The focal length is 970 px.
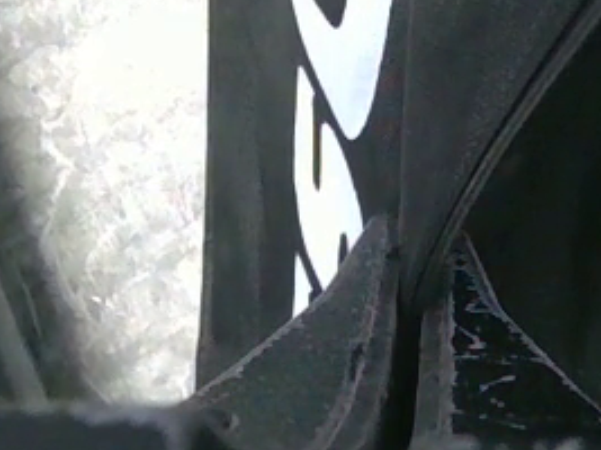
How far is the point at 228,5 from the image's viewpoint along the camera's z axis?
0.976ft

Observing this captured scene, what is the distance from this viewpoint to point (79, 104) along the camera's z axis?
0.319 meters

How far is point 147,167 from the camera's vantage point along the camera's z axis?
322mm

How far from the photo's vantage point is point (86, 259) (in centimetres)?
33.6

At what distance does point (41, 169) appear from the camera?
328 millimetres

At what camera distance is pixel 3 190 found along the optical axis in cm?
33.2

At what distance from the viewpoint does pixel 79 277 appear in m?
0.338

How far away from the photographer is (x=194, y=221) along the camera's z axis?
1.067 feet
